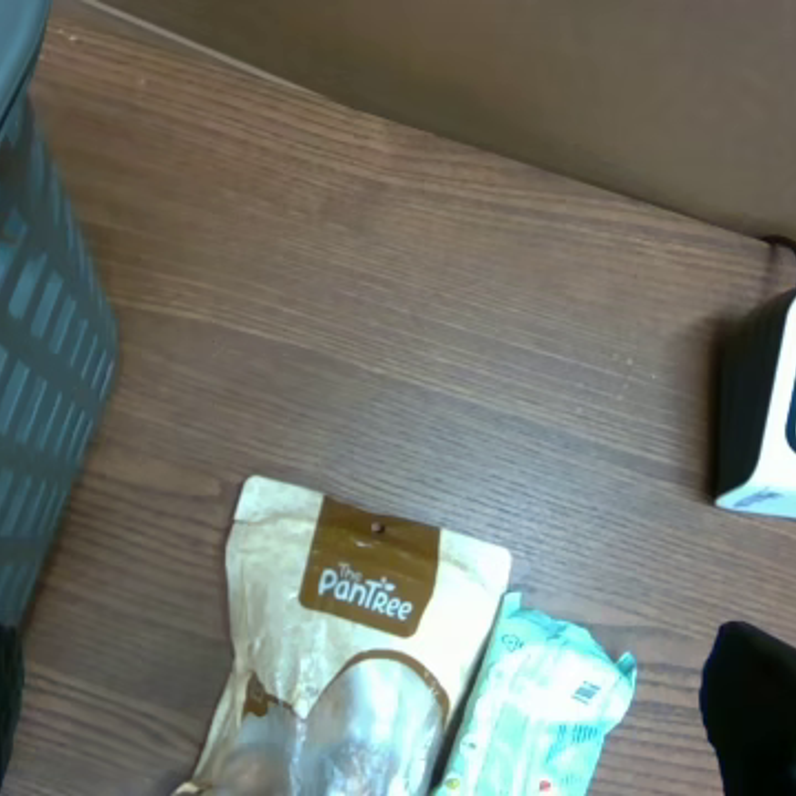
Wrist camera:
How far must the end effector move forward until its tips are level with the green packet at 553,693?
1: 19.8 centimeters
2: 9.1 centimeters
1
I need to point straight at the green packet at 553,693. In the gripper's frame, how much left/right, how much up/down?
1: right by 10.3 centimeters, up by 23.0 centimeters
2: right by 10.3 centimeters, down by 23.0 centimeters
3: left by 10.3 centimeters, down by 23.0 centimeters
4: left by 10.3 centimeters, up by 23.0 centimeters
2
